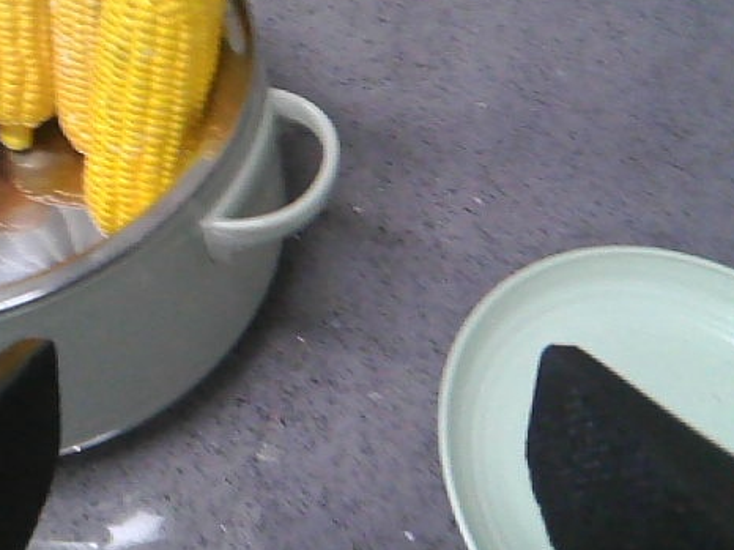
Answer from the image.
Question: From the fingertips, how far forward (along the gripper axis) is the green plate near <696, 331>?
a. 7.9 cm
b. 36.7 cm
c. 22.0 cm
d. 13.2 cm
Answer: c

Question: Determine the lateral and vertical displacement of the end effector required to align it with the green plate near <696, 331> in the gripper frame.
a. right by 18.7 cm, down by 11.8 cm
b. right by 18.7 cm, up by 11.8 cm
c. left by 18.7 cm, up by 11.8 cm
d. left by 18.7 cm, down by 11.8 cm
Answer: a

